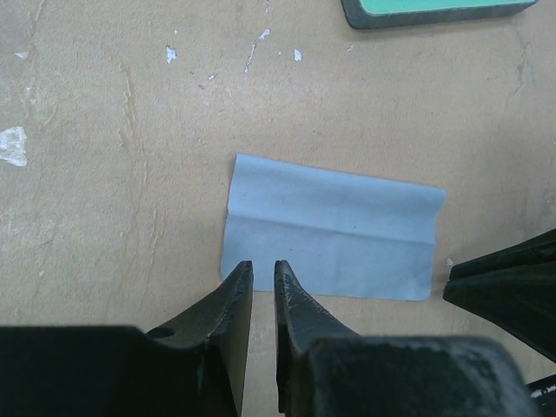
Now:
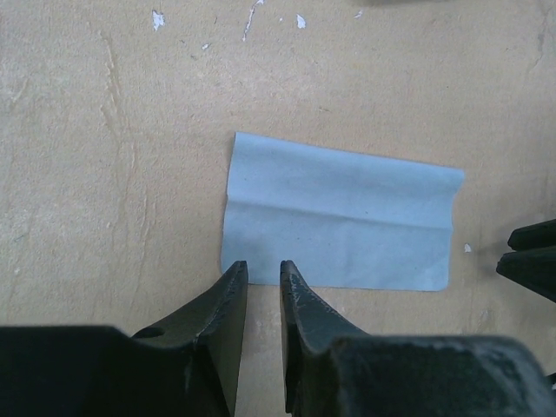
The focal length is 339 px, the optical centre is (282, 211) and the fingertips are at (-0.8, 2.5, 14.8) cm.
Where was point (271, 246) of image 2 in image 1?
[266, 256]
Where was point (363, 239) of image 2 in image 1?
[351, 251]
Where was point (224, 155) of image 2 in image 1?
[226, 174]
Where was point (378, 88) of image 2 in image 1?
[367, 114]
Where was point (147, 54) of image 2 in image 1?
[160, 84]
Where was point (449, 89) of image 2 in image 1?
[433, 114]
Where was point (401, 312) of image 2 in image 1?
[386, 319]
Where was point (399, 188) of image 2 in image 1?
[385, 205]
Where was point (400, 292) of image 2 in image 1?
[385, 301]
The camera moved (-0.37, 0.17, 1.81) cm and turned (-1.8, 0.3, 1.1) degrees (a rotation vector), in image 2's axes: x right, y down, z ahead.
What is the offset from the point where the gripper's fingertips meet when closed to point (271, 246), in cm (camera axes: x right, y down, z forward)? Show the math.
Match in image 1: (266, 256)
Lens distortion: small
With the camera's turn undone = (266, 256) rotated by (1.8, -0.3, -1.1) degrees = (265, 246)
Shift in x = 265 - 271 = -6 px, too small to triangulate
Estimated depth ≈ 16.5 cm
Right of the camera = (x - centre x) · depth / focal length = (271 - 282) · 16.5 / 339 = -0.5 cm
Down from the camera = (y - centre y) · depth / focal length = (246 - 211) · 16.5 / 339 = 1.7 cm
Offset = (right, down, depth) - fingertips = (-0.5, 1.7, 16.5) - (-0.8, 2.5, 14.8) = (0.3, -0.8, 1.7) cm
Between the fingers? no
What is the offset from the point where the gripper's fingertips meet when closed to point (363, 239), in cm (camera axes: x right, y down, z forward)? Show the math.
Match in image 1: (351, 251)
Lens distortion: small
With the camera's turn undone = (351, 251) rotated by (1.8, -0.3, -1.1) degrees = (350, 239)
Shift in x = 350 - 363 = -13 px
Pixels from centre = 350 - 282 = 68 px
Depth = (focal length · move right - pixels from centre · move ahead) / shift = (339 · (-0.37) - 68 · 1.81) / (-13) = (-125.43 - 123.08) / (-13) = -248.51 / (-13) = 19.1 cm
Right of the camera = (x - centre x) · depth / focal length = (363 - 282) · 19.1 / 339 = 4.6 cm
Down from the camera = (y - centre y) · depth / focal length = (239 - 211) · 19.1 / 339 = 1.6 cm
Offset = (right, down, depth) - fingertips = (4.6, 1.6, 19.1) - (-0.8, 2.5, 14.8) = (5.4, -0.9, 4.3) cm
Between the fingers? no
